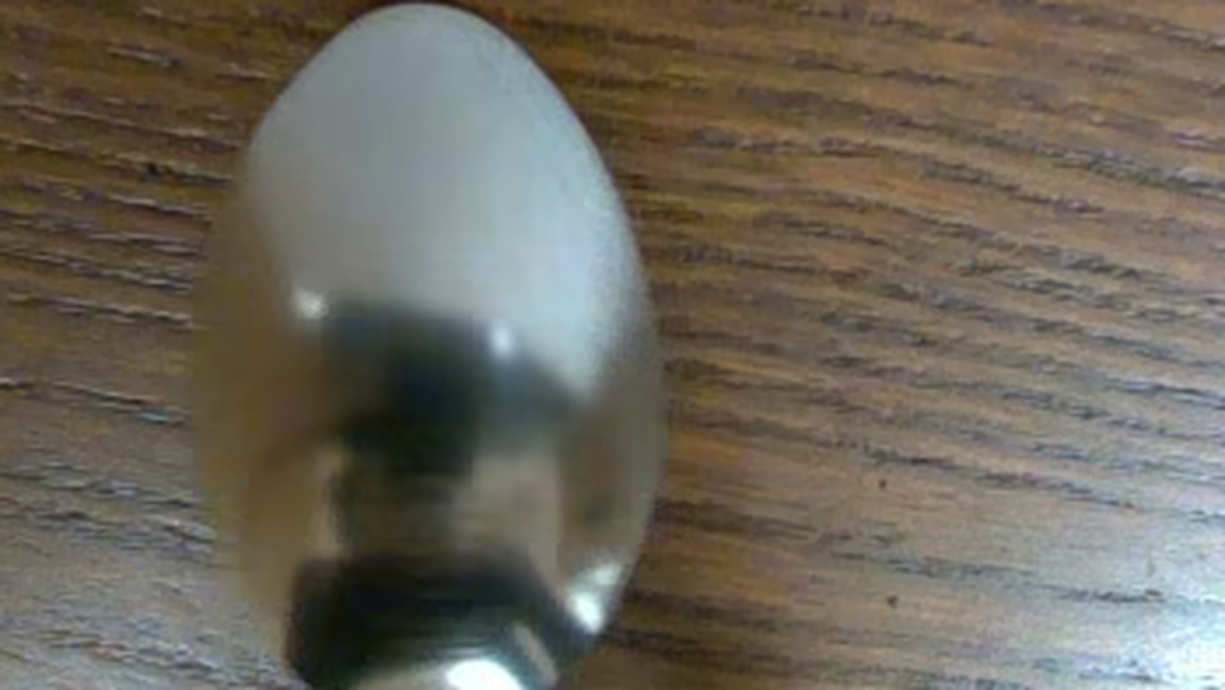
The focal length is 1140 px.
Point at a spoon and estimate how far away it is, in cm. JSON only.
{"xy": [425, 323], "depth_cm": 6.8}
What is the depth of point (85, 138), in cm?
7.0
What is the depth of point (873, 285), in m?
0.07
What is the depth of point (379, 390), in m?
0.07
